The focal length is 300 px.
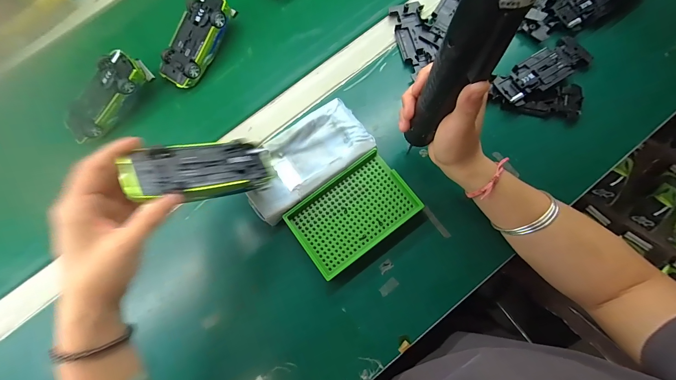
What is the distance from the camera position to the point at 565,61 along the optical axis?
38.1 centimetres

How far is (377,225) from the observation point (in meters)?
0.352

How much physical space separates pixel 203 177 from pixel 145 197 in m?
0.049

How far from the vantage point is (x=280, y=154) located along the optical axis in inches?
14.49

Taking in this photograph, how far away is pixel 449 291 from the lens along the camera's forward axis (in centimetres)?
34.3

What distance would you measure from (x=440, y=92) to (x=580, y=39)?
12.41 inches

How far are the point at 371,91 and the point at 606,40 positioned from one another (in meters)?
0.331

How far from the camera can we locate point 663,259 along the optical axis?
470 millimetres

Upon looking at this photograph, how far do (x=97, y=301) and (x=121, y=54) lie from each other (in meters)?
0.319

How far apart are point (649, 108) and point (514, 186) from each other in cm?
28.7

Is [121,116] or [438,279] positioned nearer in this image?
[438,279]

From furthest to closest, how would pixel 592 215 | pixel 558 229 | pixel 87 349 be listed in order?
pixel 592 215, pixel 558 229, pixel 87 349

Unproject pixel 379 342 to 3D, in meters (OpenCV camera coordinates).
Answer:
(0.046, 0.168, 0.333)

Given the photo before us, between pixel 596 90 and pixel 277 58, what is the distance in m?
0.480

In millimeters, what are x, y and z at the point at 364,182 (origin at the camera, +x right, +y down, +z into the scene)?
(32, -9, 364)

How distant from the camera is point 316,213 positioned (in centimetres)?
36.0

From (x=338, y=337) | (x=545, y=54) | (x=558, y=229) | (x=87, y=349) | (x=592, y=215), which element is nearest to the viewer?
(x=87, y=349)

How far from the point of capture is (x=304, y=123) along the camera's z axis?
365 millimetres

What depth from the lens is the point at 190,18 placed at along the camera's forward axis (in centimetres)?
40.8

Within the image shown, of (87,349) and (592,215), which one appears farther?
(592,215)

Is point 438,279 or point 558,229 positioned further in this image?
point 438,279

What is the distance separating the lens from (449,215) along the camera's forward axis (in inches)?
14.09

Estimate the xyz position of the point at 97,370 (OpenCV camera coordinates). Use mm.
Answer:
(-192, 144, 241)
